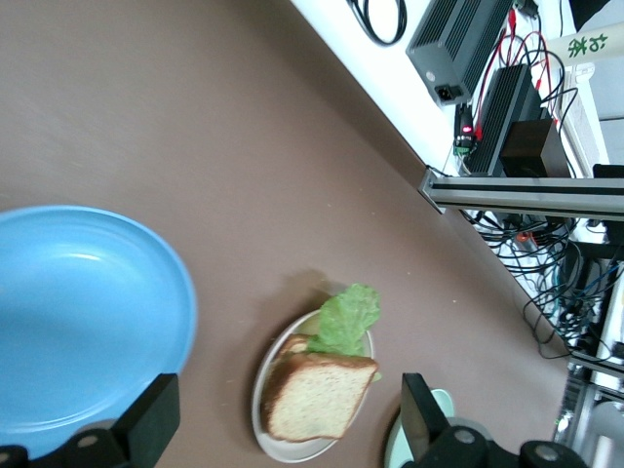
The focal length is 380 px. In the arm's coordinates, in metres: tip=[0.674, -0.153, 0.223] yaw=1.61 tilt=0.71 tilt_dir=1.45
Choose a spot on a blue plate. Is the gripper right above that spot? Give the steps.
Blue plate: at (98, 317)
Spot straight below the gripper: (140, 277)
Offset right in the image ≈ -0.036 m
Offset up in the image ≈ -0.028 m
Image right, in the arm's axes = (cos(yaw), sin(yaw)) = (cos(1.61), sin(1.61)) = (-0.039, 0.999)
Image up, in the arm's axes = (-sin(yaw), cos(yaw)) = (-0.999, -0.039)
Move = offset right × image right + offset up × image up = -0.036 × (-0.039, 0.999) + (-0.028) × (-0.999, -0.039) = (0.029, -0.035) m
Goal = tip + move = (0.674, -0.153) + (0.029, -0.035) = (0.703, -0.188) m
Length of the move = √(0.029² + (-0.035)²) = 0.045 m
Lined up (within 0.02 m)? 0.045 ≥ 0.02, so no
